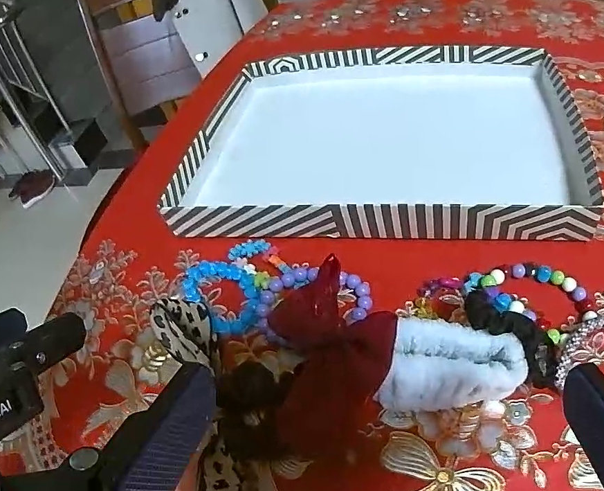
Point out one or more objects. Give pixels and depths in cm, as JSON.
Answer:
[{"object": "striped tray", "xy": [379, 224], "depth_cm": 27.9}]

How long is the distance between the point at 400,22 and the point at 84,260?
49.2cm

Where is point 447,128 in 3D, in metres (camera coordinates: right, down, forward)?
(0.126, -0.104, 0.350)

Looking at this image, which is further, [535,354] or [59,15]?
[59,15]

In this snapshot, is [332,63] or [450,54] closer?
[450,54]

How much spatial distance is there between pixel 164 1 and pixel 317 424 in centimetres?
98.2

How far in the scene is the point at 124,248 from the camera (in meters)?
0.368

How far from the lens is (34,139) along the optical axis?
1917 mm

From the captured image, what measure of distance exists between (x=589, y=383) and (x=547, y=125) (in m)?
0.315

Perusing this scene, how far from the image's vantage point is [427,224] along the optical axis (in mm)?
269

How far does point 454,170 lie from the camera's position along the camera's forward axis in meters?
0.317

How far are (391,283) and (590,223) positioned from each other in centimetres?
13.9

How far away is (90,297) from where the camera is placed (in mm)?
342

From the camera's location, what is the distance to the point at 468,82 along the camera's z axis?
385 millimetres

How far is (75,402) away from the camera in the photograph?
279 mm

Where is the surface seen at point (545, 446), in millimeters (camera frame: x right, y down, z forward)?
(124, 108, 180)

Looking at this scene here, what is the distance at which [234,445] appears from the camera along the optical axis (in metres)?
0.225

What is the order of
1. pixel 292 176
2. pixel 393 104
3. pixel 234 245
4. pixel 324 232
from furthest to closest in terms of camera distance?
pixel 393 104
pixel 292 176
pixel 234 245
pixel 324 232
